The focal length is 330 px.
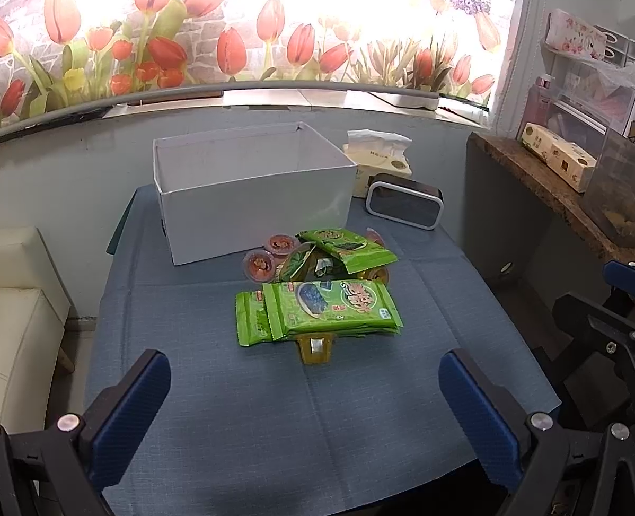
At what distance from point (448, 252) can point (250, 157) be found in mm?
406

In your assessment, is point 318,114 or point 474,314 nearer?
point 474,314

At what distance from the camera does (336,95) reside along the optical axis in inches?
31.07

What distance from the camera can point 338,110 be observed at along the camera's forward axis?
70.0cm

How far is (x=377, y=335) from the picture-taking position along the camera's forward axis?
39.3cm

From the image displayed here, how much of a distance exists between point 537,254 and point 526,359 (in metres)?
1.18

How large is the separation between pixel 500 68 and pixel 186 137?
0.86 meters

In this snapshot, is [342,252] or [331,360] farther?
[342,252]

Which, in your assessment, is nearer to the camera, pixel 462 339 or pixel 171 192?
pixel 171 192

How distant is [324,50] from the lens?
599 millimetres

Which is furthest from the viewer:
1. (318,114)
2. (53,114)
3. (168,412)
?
(318,114)

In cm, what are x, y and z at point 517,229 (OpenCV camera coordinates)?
(82.0, -11.6, 115.3)

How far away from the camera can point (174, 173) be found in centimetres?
54.3

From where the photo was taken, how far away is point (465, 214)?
3.344 feet

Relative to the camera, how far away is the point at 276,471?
0.845 feet

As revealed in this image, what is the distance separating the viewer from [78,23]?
369 mm

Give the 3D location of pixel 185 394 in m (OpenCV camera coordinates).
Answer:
(-0.137, 0.144, 0.302)

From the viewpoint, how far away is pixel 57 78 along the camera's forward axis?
1.385 feet

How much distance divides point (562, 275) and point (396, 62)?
116.2 cm

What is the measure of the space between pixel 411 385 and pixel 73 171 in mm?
819

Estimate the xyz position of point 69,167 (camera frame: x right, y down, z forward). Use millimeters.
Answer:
(-590, -217, 592)

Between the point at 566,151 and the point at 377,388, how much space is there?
0.76 m

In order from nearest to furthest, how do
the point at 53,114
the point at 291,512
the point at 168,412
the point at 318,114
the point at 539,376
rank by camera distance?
the point at 291,512 → the point at 168,412 → the point at 539,376 → the point at 53,114 → the point at 318,114
